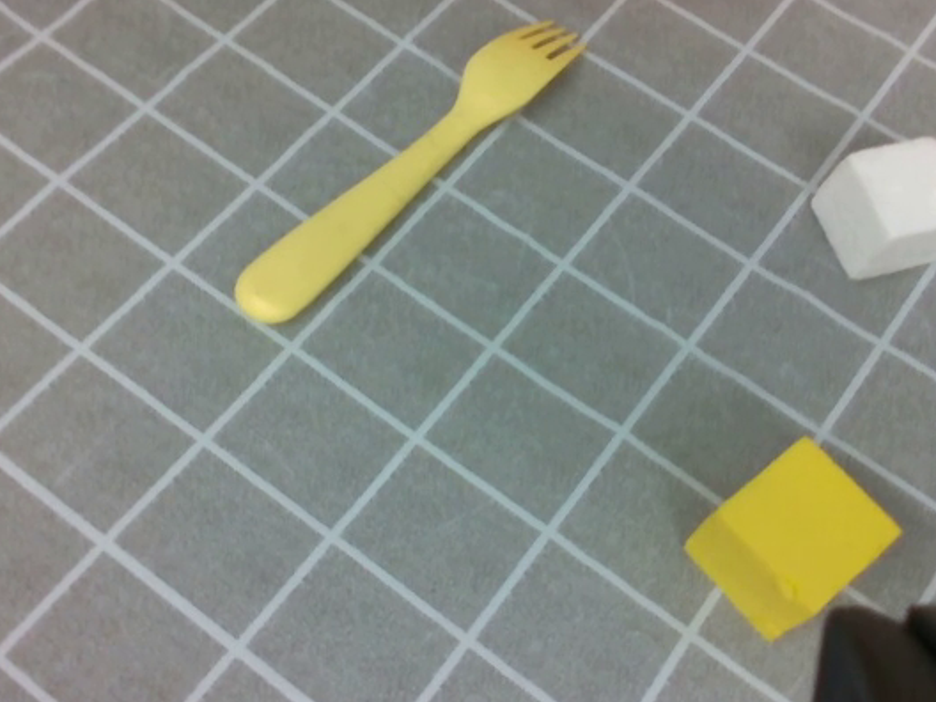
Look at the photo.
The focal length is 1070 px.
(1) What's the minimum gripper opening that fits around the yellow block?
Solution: 5.2 cm
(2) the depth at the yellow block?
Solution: 30.3 cm
